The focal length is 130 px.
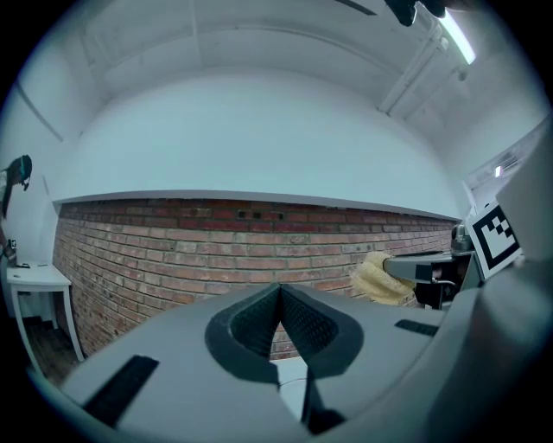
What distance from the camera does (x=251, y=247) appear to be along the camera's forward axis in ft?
1.912

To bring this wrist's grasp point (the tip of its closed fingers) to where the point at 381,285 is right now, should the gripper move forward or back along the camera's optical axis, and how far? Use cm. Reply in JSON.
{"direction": "forward", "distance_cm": 4.9}

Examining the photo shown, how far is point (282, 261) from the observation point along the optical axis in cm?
58.6

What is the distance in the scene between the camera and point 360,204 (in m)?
0.625

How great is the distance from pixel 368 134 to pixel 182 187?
129.2cm

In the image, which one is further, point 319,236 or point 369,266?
point 319,236

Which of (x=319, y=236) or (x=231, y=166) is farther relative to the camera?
(x=319, y=236)

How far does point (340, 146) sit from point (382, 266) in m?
0.763

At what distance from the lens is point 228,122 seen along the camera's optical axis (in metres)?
0.601

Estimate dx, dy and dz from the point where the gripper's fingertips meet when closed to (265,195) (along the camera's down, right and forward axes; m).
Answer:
(-0.157, -0.061, 0.437)

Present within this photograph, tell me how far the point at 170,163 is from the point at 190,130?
0.776 ft

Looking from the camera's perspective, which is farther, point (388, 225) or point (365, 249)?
point (388, 225)

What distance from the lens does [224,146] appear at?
550 millimetres

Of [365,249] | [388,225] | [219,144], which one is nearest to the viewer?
[219,144]

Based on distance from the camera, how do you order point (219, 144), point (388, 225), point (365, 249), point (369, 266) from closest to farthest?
point (369, 266), point (219, 144), point (365, 249), point (388, 225)

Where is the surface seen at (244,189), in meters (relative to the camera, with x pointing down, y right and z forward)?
(-0.121, -0.132, 0.505)

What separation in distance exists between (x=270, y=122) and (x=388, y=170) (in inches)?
33.31

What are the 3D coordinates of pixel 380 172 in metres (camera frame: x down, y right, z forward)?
(-0.310, 0.665, 0.693)

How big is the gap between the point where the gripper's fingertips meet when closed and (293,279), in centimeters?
51.4

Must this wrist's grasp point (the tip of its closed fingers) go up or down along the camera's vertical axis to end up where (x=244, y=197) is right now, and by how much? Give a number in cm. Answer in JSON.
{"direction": "up", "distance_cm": 15.3}

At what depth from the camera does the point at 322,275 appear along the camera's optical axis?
1.951 feet

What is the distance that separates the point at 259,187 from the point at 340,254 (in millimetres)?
529

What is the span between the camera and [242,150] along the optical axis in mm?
557

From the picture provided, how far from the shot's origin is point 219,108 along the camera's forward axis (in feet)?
2.063

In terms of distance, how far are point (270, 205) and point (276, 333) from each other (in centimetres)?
61.4

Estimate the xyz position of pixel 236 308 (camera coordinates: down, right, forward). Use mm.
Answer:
(51, -24, 66)

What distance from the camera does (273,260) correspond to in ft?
1.904
